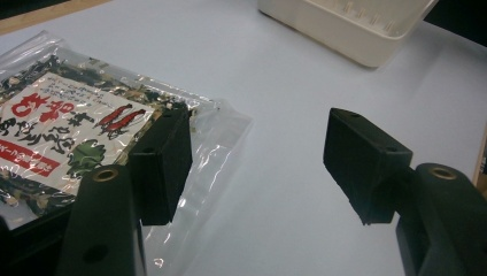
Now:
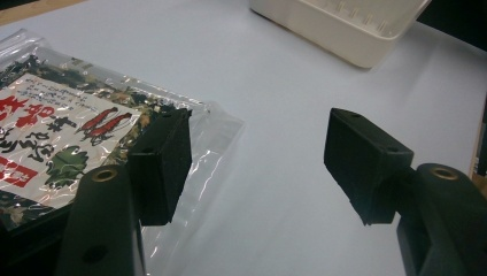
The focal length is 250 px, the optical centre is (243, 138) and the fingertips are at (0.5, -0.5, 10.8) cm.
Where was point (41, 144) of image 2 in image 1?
[63, 137]
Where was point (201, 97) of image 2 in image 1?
[212, 94]
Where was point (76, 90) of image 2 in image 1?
[93, 87]
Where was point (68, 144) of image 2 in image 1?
[87, 138]
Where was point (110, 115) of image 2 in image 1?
[125, 111]
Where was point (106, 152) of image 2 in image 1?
[122, 145]
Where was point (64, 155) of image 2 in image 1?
[84, 148]
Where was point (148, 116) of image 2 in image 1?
[161, 113]
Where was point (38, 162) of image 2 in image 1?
[60, 154]
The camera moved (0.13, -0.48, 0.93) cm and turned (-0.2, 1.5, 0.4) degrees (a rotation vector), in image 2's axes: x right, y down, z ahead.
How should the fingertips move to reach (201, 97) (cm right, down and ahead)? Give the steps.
In image 1: (212, 94)
Lens distortion: small
Without the rotation = (212, 94) rotated by (0.2, -1.5, -0.4) degrees = (205, 93)
Disparity in x = 205 − 201 = 4 px, too small to triangulate
Depth by eye ≈ 26.3 cm
Right of the camera = (x − centre x) × depth ÷ focal length = (201 − 243) × 26.3 ÷ 250 = -4.4 cm
Down from the camera = (y − centre y) × depth ÷ focal length = (97 − 138) × 26.3 ÷ 250 = -4.3 cm
From the fingertips = (right, down, depth) − fingertips = (-4.4, -4.3, 26.3) − (0.5, -0.5, 10.8) = (-4.9, -3.8, 15.5) cm
Is that point where the fingertips would close? no
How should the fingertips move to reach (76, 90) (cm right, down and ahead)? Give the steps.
In image 1: (93, 87)
Lens distortion: small
Without the rotation = (93, 87) rotated by (0.2, -1.5, -0.4) degrees = (83, 86)
Disparity in x = 83 − 76 = 7 px, too small to triangulate
Depth by eye ≈ 22.9 cm
Right of the camera ≈ -15.5 cm
Down from the camera ≈ -4.4 cm
From the fingertips = (right, down, depth) − fingertips = (-15.5, -4.4, 22.9) − (0.5, -0.5, 10.8) = (-16.0, -3.9, 12.1) cm
Is that point where the fingertips would close? no
